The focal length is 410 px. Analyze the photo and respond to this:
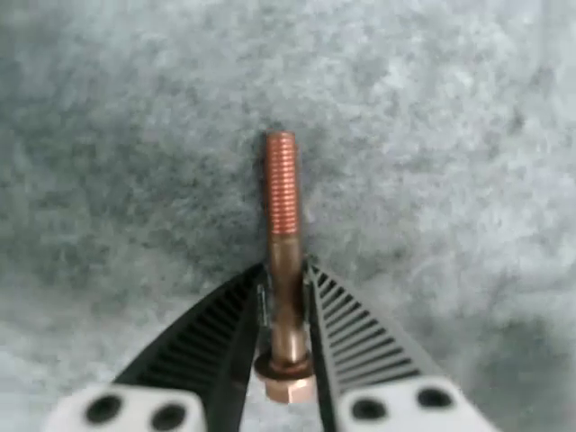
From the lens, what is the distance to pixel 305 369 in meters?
0.12

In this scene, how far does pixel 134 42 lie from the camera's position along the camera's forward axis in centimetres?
11.2

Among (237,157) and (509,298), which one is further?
(509,298)

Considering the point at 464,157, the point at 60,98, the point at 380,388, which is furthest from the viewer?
the point at 464,157

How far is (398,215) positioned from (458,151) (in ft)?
0.10

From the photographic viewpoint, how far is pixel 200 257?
12.3 cm

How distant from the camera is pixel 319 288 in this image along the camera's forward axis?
0.371 feet

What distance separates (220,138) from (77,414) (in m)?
0.08

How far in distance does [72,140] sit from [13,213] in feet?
0.08

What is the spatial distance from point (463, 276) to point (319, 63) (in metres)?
0.09

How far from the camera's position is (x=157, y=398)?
0.239 feet

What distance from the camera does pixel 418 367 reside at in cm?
8.3

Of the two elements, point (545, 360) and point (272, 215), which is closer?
point (272, 215)

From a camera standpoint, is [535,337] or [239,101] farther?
[535,337]

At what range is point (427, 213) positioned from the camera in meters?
0.14

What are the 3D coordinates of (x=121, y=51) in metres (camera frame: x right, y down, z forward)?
(-0.046, -0.045, 0.112)

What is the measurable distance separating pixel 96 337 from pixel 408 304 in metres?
0.10

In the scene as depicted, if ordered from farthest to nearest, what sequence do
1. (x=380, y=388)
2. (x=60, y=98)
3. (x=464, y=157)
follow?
1. (x=464, y=157)
2. (x=60, y=98)
3. (x=380, y=388)

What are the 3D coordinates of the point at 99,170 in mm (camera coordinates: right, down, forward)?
(-53, -13, 114)

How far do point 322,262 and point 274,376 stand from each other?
0.04m

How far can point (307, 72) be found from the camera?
0.12m

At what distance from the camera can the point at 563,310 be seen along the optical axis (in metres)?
0.15

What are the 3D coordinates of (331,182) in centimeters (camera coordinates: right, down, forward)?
(1.4, -1.1, 12.9)
